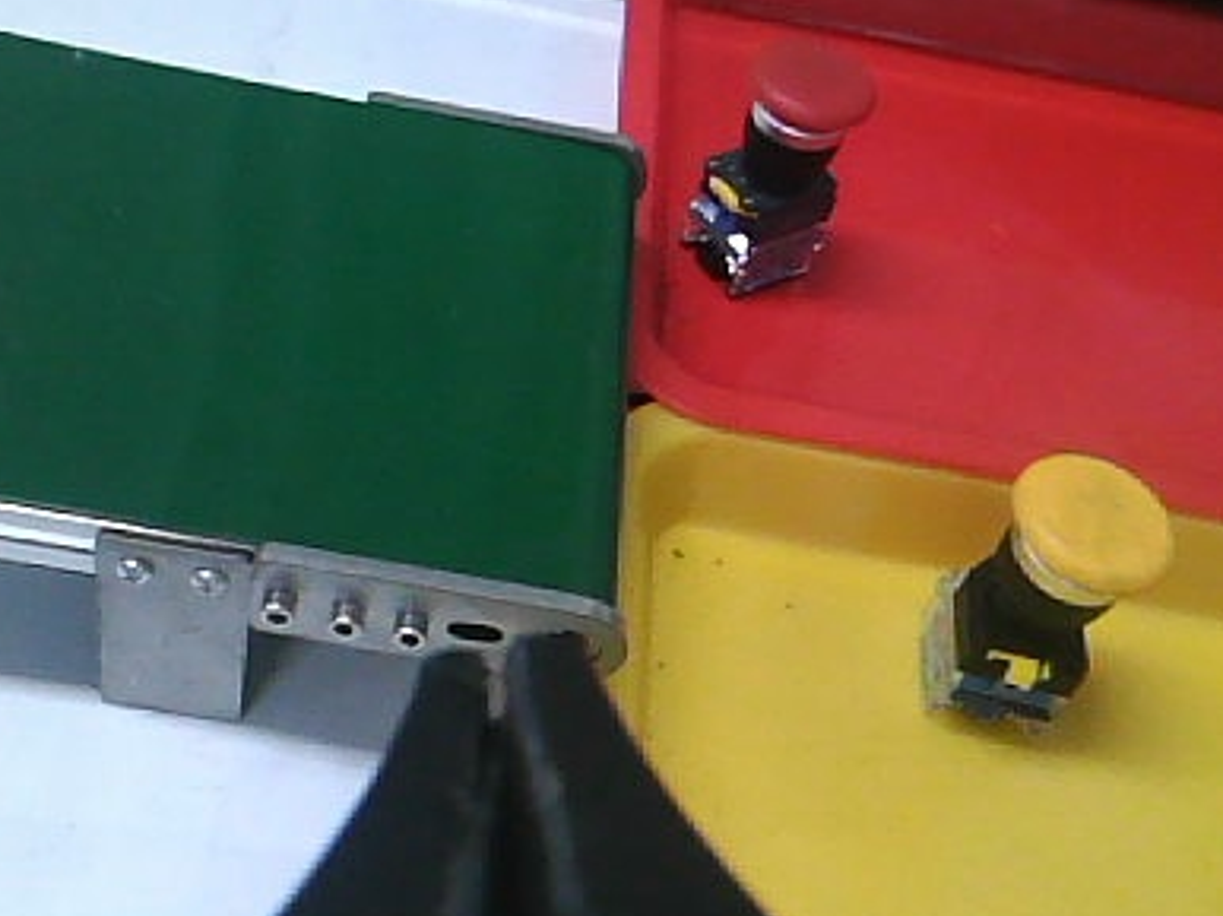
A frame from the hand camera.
- nearer the camera, the red tray at x=1199, y=245 or the yellow tray at x=1215, y=904: the yellow tray
- the yellow button at x=1094, y=540 span across: 3 cm
- viewer distance to the yellow button at x=1094, y=540: 36 cm
